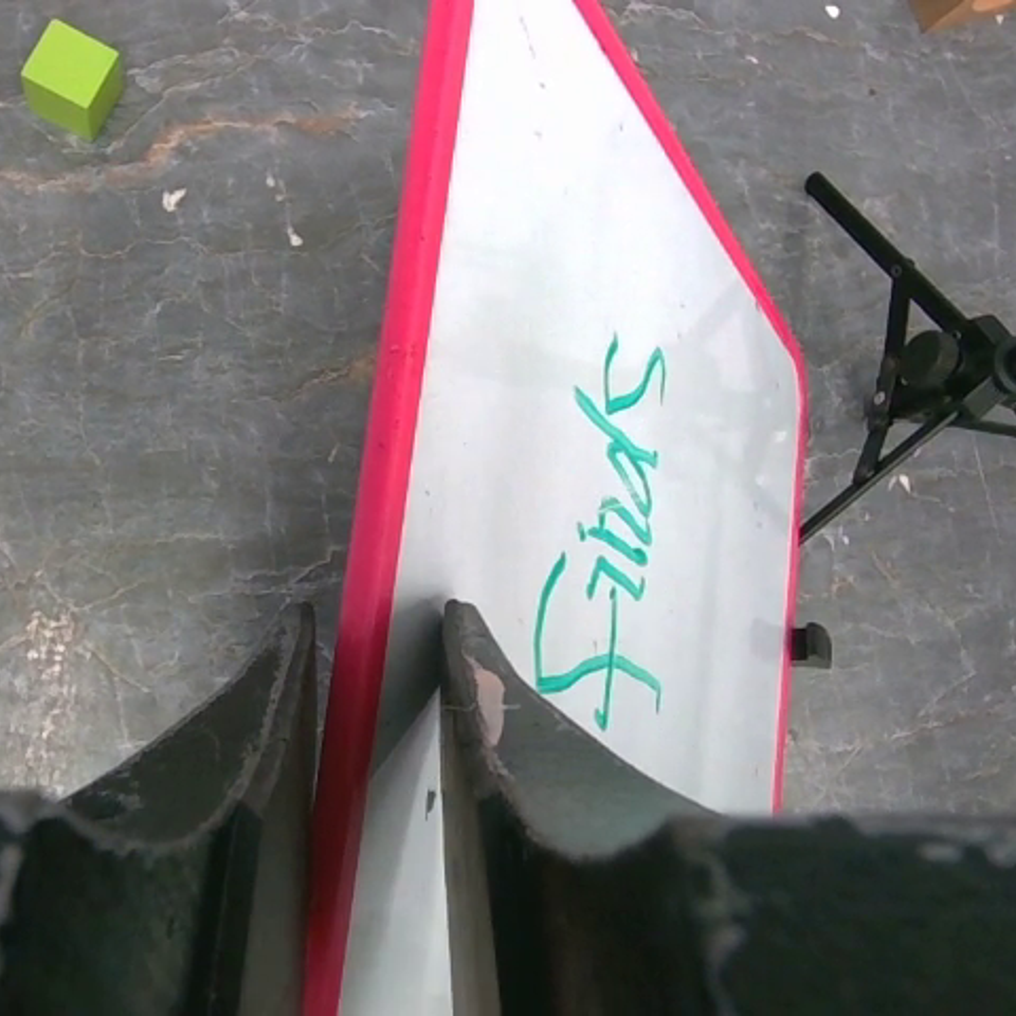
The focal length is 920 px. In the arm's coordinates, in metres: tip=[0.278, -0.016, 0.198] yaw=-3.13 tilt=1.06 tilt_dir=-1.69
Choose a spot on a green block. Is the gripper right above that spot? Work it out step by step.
Green block: pixel (75, 64)
Going straight down, the gripper lands at: (269, 645)
Gap right in the picture ≈ -0.074 m
Gap up in the picture ≈ 0.199 m
Picture right, in the arm's axes = (cos(yaw), sin(yaw)) = (cos(-3.13), sin(-3.13)) = (-1.000, -0.012)
Picture up, in the arm's axes = (-sin(yaw), cos(yaw)) = (0.012, -1.000)
Move = gap right × picture right + gap up × picture up = -0.074 × (-1.000, -0.012) + 0.199 × (0.012, -1.000) = (0.076, -0.198) m
Goal = tip + move = (0.278, -0.016) + (0.076, -0.198) = (0.354, -0.214) m
Length of the move = √(0.076² + (-0.198)²) = 0.212 m
Lined up (within 0.02 m)? 0.212 ≥ 0.02, so no
